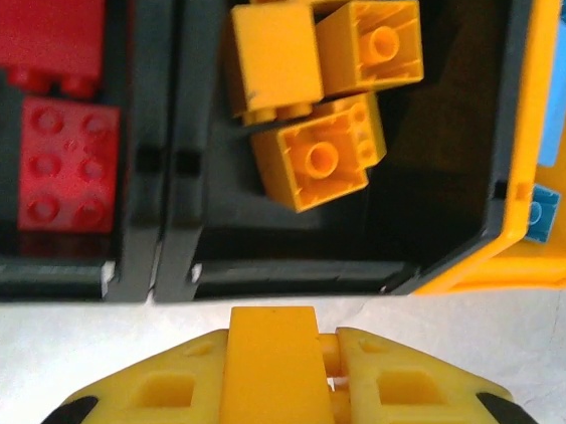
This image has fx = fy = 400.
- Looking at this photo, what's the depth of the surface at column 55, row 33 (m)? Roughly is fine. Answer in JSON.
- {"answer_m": 0.13}
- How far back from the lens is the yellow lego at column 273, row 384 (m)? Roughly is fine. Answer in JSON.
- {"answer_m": 0.06}
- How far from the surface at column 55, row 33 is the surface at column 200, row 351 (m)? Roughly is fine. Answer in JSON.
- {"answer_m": 0.12}
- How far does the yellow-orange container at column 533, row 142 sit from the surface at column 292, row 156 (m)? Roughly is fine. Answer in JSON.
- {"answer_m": 0.09}
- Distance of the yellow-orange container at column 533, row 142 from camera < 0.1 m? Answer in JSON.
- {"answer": false}
